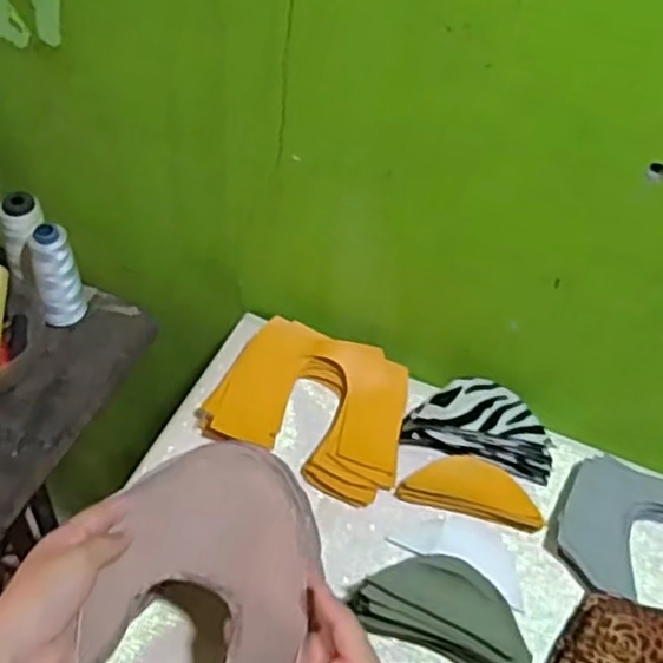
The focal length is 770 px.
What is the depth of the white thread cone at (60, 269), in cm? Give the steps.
Opposite edges: (41, 223), (70, 327)
Actual size ≈ 10.4 cm
Size in the image = √((70 - 41)² + (327 - 223)²) = 108 px
Depth = focal length · actual size / size in the image = 770 · 10.4 / 108 = 74.1 cm
